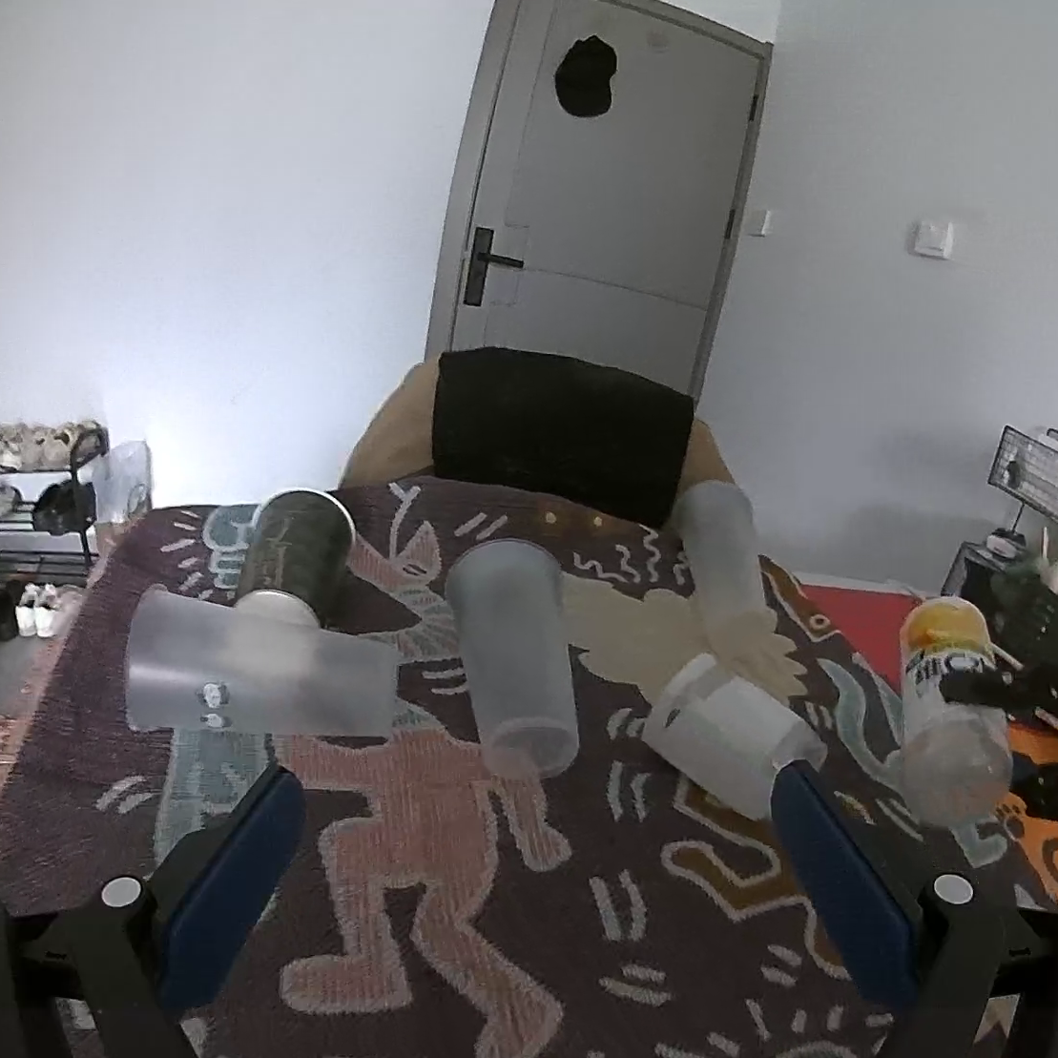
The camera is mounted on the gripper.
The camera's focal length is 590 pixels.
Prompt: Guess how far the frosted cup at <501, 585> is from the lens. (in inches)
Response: 15.1 inches

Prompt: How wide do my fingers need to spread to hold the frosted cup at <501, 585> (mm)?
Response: 64 millimeters

